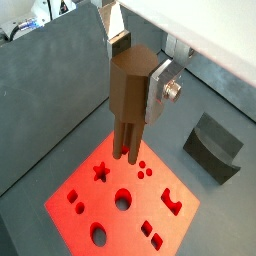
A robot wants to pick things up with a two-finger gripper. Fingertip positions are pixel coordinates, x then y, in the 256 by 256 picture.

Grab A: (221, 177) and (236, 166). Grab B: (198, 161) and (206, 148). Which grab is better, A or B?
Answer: B

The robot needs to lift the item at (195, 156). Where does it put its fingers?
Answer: [[223, 159], [234, 185]]

